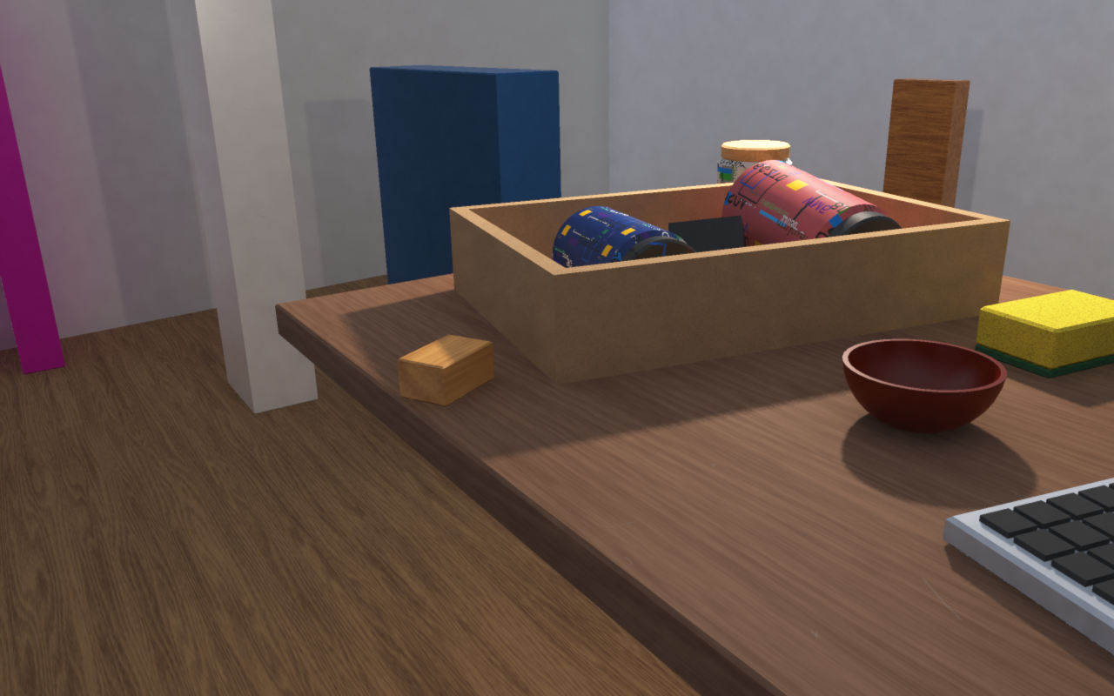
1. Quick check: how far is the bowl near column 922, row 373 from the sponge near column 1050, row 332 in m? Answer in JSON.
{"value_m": 0.10}
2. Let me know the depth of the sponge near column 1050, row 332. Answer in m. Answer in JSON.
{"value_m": 0.58}
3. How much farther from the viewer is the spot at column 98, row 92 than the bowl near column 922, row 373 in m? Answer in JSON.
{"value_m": 3.04}
